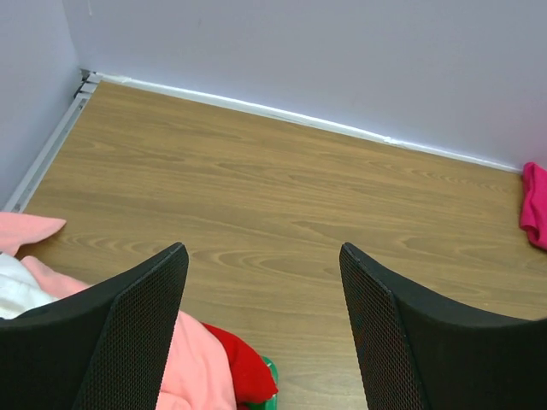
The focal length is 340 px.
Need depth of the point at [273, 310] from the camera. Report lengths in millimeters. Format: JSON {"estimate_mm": 429}
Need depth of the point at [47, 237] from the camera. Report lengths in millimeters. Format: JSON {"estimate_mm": 409}
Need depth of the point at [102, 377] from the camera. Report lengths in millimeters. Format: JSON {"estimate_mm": 79}
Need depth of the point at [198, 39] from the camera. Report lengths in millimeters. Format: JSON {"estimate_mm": 556}
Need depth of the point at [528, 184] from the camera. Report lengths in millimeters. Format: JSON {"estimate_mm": 698}
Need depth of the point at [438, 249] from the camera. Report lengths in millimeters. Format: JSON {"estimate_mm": 557}
